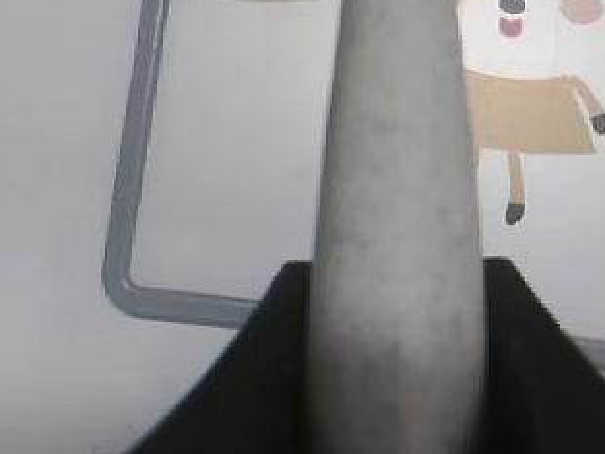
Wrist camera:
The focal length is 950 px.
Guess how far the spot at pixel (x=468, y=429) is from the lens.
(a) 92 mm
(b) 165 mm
(a)

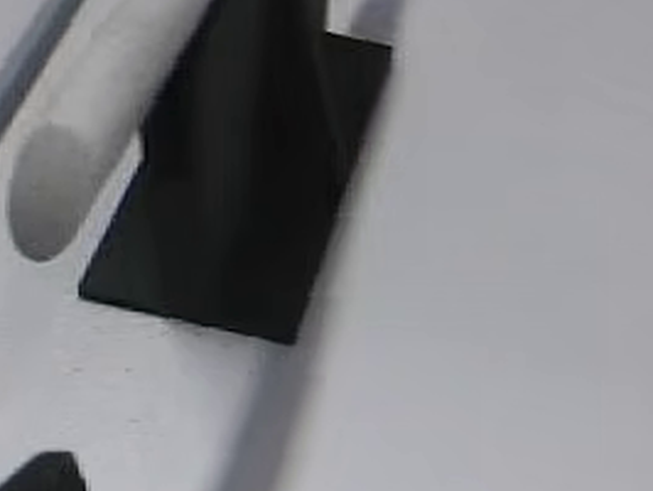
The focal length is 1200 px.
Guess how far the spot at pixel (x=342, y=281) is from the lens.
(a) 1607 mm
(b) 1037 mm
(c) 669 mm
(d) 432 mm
(d)

